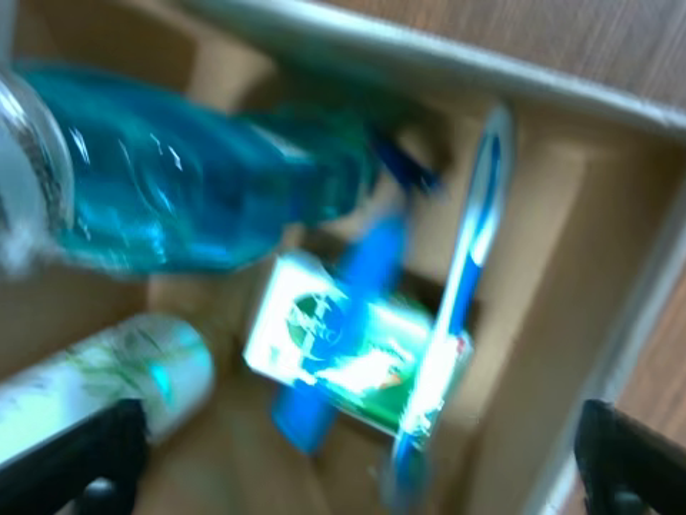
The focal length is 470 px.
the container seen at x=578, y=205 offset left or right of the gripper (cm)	right 8.9
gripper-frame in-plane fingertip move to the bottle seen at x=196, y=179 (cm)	left 3.3; up 4.5
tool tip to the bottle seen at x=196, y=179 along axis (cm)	2.0
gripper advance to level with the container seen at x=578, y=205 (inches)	4.4
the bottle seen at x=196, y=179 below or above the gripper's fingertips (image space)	above
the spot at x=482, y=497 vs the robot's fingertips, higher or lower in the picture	lower
